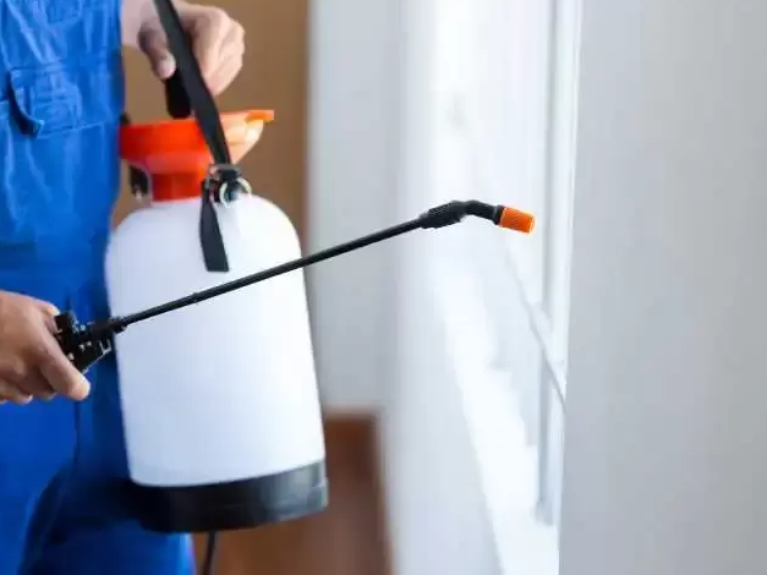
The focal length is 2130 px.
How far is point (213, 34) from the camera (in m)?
2.43
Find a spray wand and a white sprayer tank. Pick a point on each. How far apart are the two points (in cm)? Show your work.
Spray wand: at (103, 333), depth: about 198.6 cm
White sprayer tank: at (217, 370), depth: about 226.0 cm
Difference in the image plane: about 11.6 cm
Depth difference = 226.0 - 198.6 = 27.4 cm
Straight-line distance = sqrt(difference in the image plane^2 + depth difference^2) = sqrt(11.6^2 + 27.4^2) = 29.8 cm
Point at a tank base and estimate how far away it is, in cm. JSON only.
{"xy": [233, 503], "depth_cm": 224.1}
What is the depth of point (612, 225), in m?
1.69
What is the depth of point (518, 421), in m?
2.69
